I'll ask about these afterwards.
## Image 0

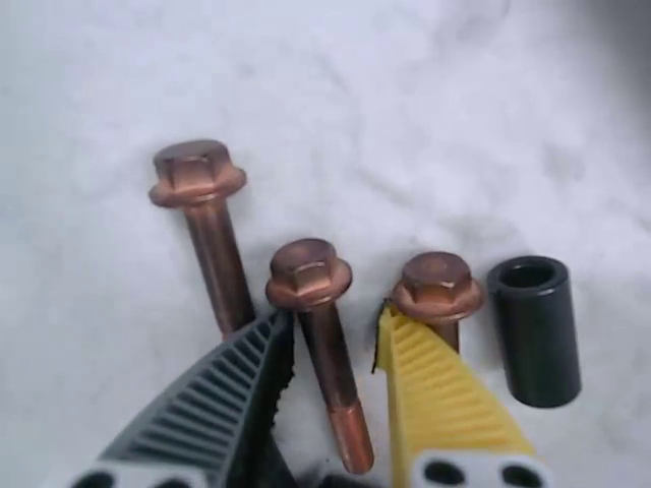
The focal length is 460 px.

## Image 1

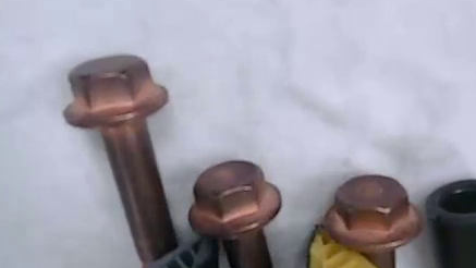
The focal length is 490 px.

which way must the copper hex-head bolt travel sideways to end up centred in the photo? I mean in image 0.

Left

